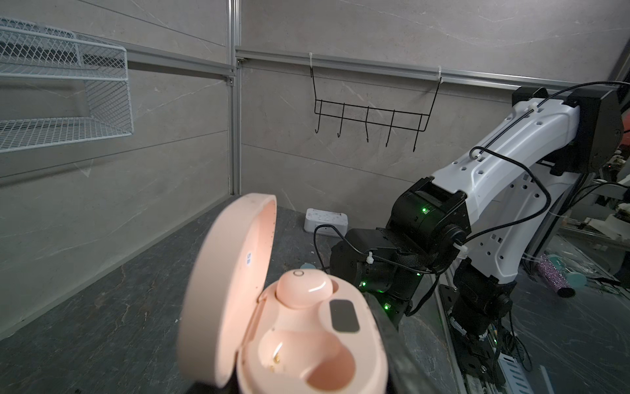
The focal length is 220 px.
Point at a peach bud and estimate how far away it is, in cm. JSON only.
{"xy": [303, 290], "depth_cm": 7.9}
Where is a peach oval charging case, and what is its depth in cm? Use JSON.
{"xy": [297, 341], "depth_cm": 6.6}
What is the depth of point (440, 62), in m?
0.612
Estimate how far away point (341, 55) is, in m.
0.675
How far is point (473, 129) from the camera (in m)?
0.638
